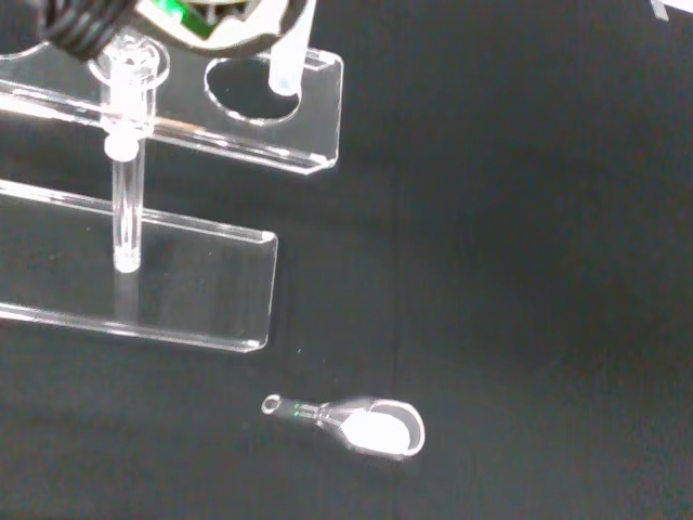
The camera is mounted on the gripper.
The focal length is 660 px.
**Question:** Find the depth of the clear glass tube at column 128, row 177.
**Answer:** 37.9 cm.

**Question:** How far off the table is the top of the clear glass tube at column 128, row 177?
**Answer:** 10.2 cm.

